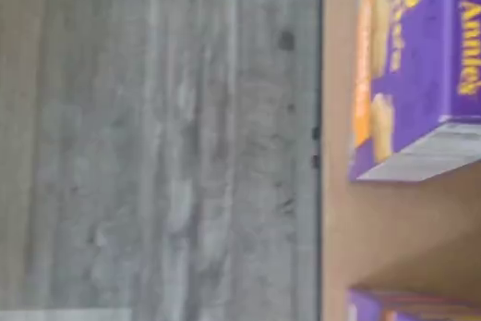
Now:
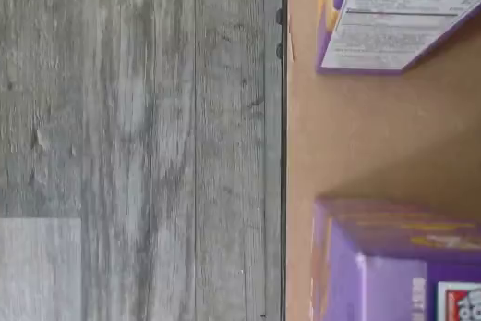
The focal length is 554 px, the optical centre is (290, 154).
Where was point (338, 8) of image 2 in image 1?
[395, 152]
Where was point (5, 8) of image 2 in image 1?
[72, 122]
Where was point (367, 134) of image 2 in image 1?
[392, 234]
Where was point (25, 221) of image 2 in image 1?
[81, 310]
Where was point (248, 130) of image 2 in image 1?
[281, 227]
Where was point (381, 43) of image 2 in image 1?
[414, 168]
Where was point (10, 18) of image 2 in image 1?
[77, 131]
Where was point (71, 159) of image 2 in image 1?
[125, 254]
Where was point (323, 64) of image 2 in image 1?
[359, 178]
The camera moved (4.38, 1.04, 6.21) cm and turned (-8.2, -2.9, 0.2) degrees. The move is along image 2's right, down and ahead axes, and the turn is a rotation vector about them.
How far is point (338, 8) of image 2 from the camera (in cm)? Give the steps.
Match in image 1: (395, 152)
Lens distortion: small
With the camera's turn undone = (395, 152) rotated by (8.2, 2.9, -0.2) degrees = (426, 71)
Disparity in x = 426 - 338 = 88 px
Pixels from centre = 426 - 290 = 136 px
Depth = (focal length * move right - pixels from centre * move ahead) / disparity = (554 * 4.38 - 136 * 6.21) / 88 = (2426.52 - 844.56) / 88 = 1581.96 / 88 = 18.0 cm
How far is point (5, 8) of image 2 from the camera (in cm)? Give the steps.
Match in image 1: (72, 122)
Lens distortion: small
With the camera's turn undone = (72, 122) rotated by (8.2, 2.9, -0.2) degrees = (100, 43)
Disparity in x = 100 - 5 = 95 px
Pixels from centre = 100 - 290 = -190 px
Depth = (focal length * move right - pixels from centre * move ahead) / disparity = (554 * 4.38 - (-190) * 6.21) / 95 = (2426.52 - (-1179.9)) / 95 = 3606.42 / 95 = 38.0 cm
